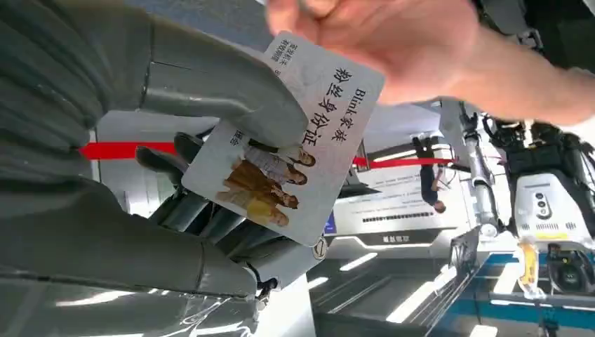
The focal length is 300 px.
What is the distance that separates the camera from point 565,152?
1.42 m

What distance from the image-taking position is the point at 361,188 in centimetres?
130.4

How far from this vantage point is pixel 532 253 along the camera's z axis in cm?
151.3

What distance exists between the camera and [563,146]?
4.662 ft

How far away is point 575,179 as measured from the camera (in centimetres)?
140.0
